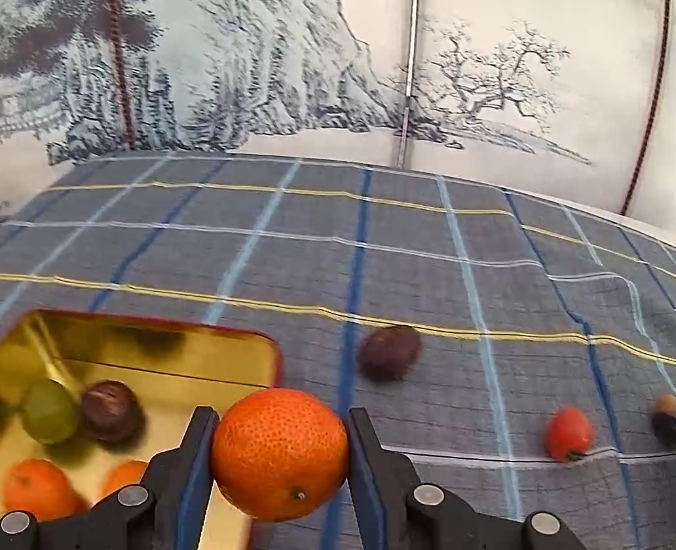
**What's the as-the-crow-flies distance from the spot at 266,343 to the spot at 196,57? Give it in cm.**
approx. 58.1 cm

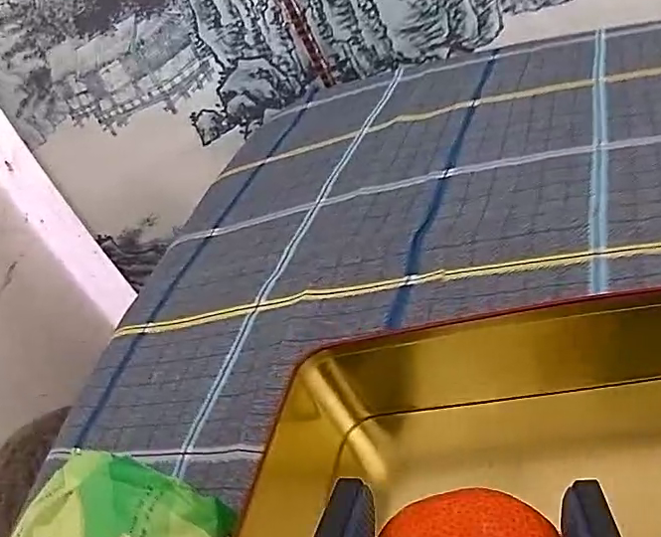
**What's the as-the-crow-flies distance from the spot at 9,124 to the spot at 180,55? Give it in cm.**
approx. 33.8 cm

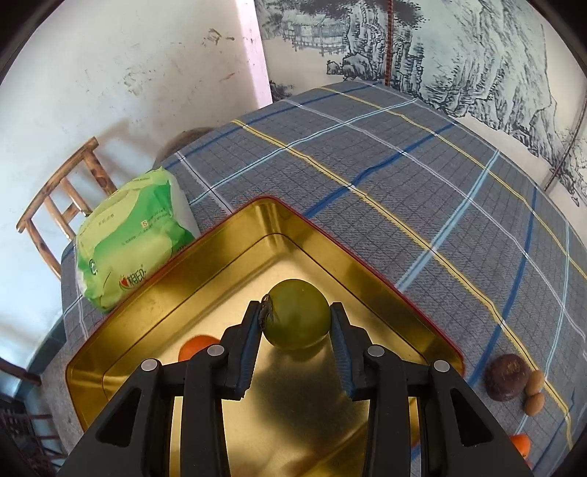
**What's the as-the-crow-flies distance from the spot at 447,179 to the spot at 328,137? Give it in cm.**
approx. 16.6 cm

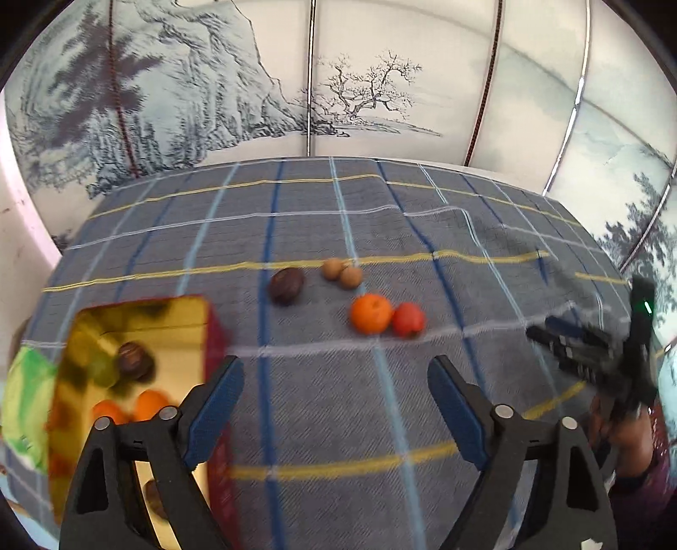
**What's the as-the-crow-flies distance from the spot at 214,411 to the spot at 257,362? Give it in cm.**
approx. 14.9 cm

